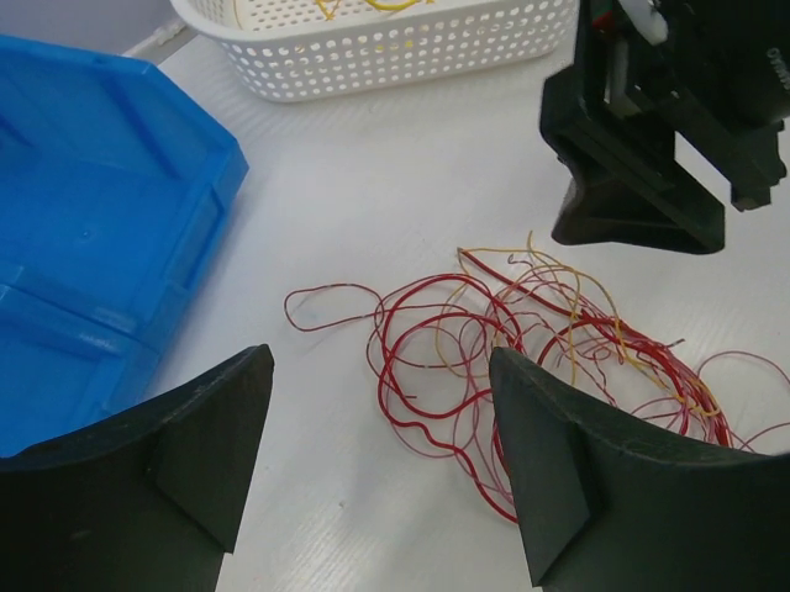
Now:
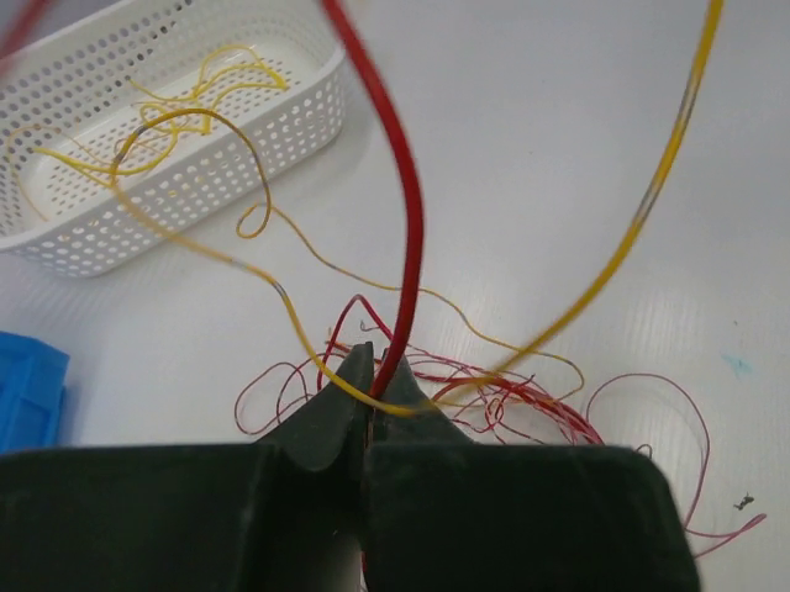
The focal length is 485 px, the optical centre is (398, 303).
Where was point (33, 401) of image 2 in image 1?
[218, 195]
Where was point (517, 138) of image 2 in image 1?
hidden
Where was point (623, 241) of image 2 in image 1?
out of view
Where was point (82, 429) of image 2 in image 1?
[235, 244]
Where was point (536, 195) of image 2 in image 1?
hidden
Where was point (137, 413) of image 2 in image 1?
[294, 244]
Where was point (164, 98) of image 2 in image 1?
out of view
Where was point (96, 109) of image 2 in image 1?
out of view
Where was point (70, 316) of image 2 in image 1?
[248, 132]
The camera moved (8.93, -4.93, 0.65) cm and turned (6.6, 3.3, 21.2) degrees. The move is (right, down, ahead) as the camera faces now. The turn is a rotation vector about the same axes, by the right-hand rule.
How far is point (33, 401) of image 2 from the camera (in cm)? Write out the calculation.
In image 1: (218, 195)
Lens distortion: small
Corrected for the turn = (218, 195) rotated by (-6.6, -3.3, -21.2) degrees = (171, 327)
Parallax in x = 171 - 33 = 138 px
Pixels from centre = 171 - 398 = -227 px
Depth = (focal length · move right - pixels from centre · move ahead) / parallax = (485 · 8.93 - (-227) · 0.65) / 138 = (4331.05 - (-147.55)) / 138 = 4478.6 / 138 = 32.5 cm
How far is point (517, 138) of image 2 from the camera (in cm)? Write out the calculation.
In image 1: hidden, so can't triangulate
Depth ≈ 42.3 cm
